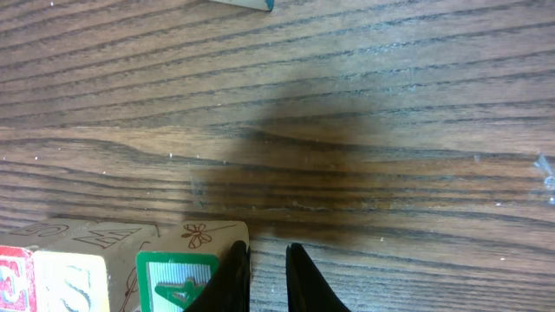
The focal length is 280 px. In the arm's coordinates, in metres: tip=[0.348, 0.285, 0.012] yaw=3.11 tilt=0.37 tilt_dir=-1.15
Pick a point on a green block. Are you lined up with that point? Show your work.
Green block: pixel (178, 277)
Going straight down, the gripper lands at: (282, 236)
Offset right in the image ≈ -0.027 m
Offset up in the image ≈ -0.001 m
Image right, in the arm's axes = (cos(yaw), sin(yaw)) = (cos(3.11), sin(3.11)) = (-1.000, 0.032)
Image up, in the arm's axes = (-sin(yaw), cos(yaw)) = (-0.032, -1.000)
Move = offset right · image right + offset up · image up = -0.027 · (-1.000, 0.032) + (-0.001) · (-0.032, -1.000) = (0.027, 0.000) m
New position = tip + move = (0.348, 0.285) + (0.027, 0.000) = (0.375, 0.285) m
Distance to move = √(0.027² + 0.000²) = 0.027 m
Lined up (within 0.02 m)? 0.027 ≥ 0.02, so no
